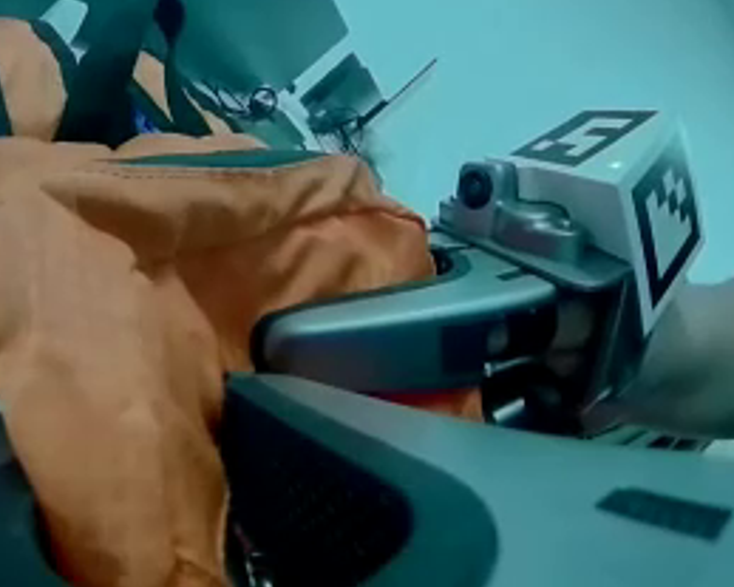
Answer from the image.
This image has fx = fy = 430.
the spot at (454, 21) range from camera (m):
1.93
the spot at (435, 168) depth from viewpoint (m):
2.16
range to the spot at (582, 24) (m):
1.92
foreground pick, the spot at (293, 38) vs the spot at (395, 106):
spot at (293, 38)
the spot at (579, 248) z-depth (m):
0.17
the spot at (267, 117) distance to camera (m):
0.73
